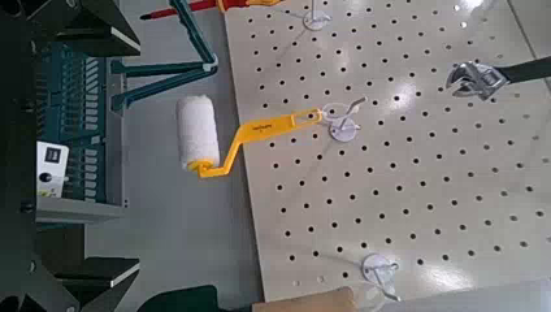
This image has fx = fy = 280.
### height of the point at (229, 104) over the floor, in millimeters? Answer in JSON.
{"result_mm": 0}

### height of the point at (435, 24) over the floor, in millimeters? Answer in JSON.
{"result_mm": 27}

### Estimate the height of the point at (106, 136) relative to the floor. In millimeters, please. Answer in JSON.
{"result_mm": 128}

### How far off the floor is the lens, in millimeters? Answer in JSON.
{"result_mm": 384}

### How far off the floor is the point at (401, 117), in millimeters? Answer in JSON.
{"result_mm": 26}

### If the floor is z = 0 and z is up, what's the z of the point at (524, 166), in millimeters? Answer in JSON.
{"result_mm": 25}

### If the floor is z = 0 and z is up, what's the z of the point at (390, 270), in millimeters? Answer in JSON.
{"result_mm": 27}

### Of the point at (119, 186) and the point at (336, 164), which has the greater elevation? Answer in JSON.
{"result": "point at (119, 186)"}

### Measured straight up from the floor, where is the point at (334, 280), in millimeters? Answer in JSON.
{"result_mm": 26}

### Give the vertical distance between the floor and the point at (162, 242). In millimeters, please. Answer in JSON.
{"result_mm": 0}

